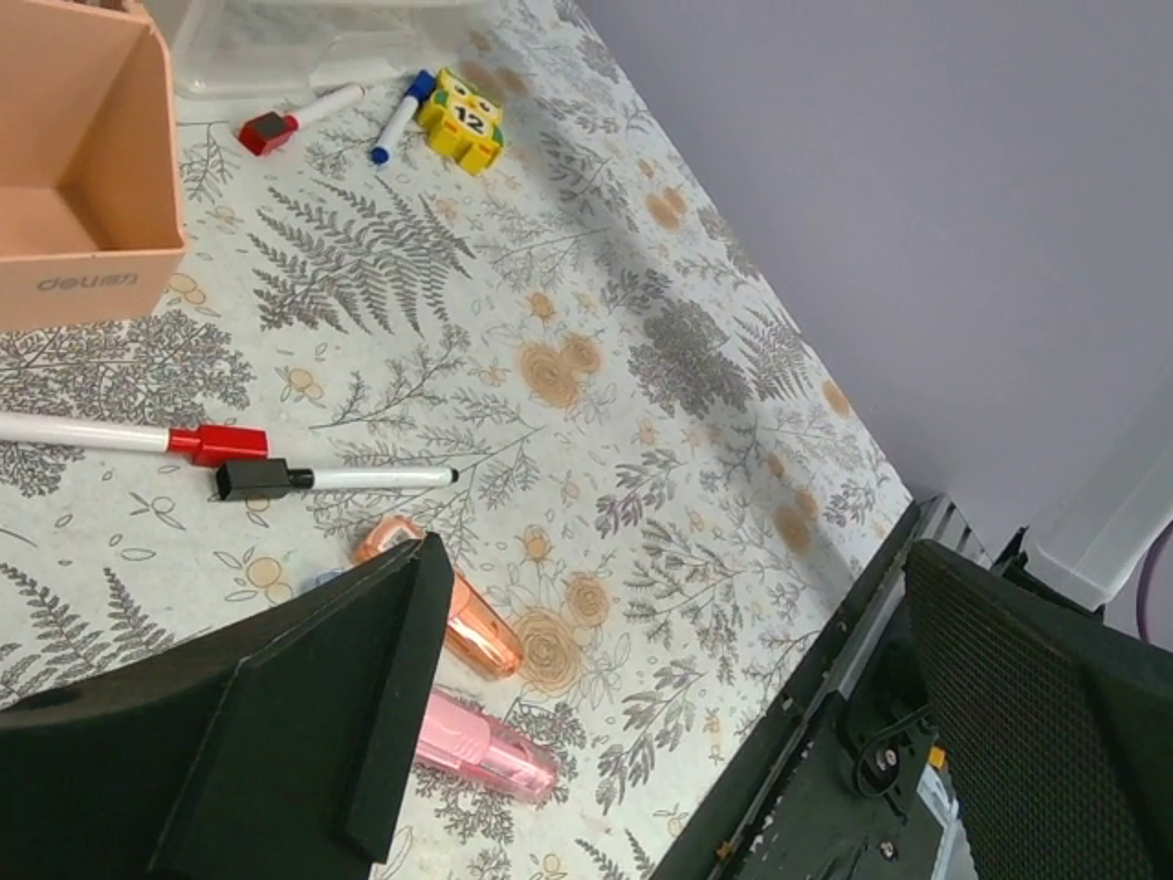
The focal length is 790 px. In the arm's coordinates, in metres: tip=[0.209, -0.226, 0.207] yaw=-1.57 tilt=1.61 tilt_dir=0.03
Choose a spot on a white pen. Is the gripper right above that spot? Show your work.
White pen: pixel (250, 481)
Spot straight below the gripper: (263, 809)
Gap right in the image ≈ -0.049 m
Gap up in the image ≈ 0.105 m
Image right, in the arm's axes = (cos(yaw), sin(yaw)) = (cos(-1.57), sin(-1.57)) = (0.001, -1.000)
Image up, in the arm's axes = (-sin(yaw), cos(yaw)) = (1.000, 0.001)
Move = gap right × image right + gap up × image up = -0.049 × (0.001, -1.000) + 0.105 × (1.000, 0.001) = (0.105, 0.049) m
Goal = tip + move = (0.209, -0.226) + (0.105, 0.049) = (0.314, -0.177) m
Distance to move = √(0.105² + 0.049²) = 0.116 m
Lined up (within 0.02 m)? 0.116 ≥ 0.02, so no
